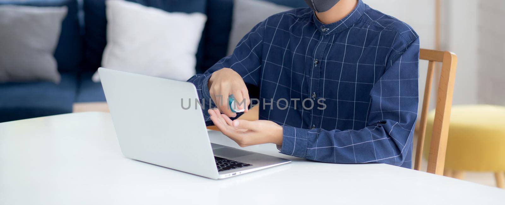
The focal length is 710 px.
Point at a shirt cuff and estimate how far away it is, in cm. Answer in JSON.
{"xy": [294, 141], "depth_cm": 178.9}
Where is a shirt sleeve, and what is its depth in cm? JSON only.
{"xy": [380, 119], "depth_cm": 190.7}
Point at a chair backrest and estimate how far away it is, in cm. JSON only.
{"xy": [439, 109], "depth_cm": 198.0}
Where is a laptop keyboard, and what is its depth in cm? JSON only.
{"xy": [228, 164], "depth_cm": 173.8}
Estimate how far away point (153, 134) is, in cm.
171.4
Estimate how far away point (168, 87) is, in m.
1.599
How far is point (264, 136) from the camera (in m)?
1.773
